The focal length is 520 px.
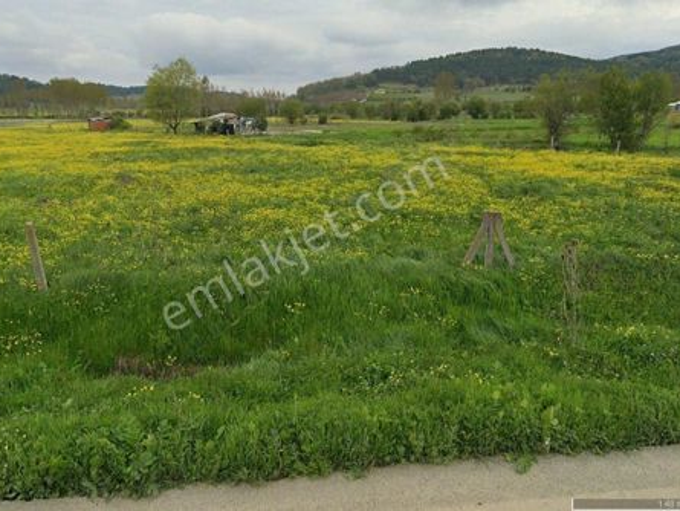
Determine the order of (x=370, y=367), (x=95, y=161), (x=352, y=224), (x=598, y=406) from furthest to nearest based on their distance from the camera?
(x=95, y=161), (x=352, y=224), (x=370, y=367), (x=598, y=406)

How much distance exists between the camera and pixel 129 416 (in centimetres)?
388

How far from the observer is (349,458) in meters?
3.72

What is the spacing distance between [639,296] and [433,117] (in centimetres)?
7613

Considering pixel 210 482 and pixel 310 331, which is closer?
pixel 210 482

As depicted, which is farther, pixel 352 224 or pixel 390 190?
pixel 390 190

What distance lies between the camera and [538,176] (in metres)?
20.6

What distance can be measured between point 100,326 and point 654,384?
5823 mm

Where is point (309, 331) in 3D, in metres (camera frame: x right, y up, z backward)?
(-0.37, -0.89, -6.18)

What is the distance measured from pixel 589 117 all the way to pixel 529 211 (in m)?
34.6

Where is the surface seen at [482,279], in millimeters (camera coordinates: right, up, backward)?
(1965, -329, -7404)

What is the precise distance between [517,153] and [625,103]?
1263 centimetres

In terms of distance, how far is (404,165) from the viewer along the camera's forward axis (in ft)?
80.3

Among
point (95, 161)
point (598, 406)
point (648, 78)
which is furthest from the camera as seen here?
point (648, 78)

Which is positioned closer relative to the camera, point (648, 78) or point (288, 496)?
point (288, 496)

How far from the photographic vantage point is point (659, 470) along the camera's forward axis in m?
3.83

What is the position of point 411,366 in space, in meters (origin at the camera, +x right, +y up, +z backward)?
(0.69, -1.08, -5.16)

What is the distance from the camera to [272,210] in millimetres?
13176

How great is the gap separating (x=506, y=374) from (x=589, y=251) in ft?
16.8

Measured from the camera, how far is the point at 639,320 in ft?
22.3

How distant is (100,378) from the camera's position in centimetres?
526

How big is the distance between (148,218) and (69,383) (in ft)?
25.4

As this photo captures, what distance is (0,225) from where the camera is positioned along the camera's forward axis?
10.8 m
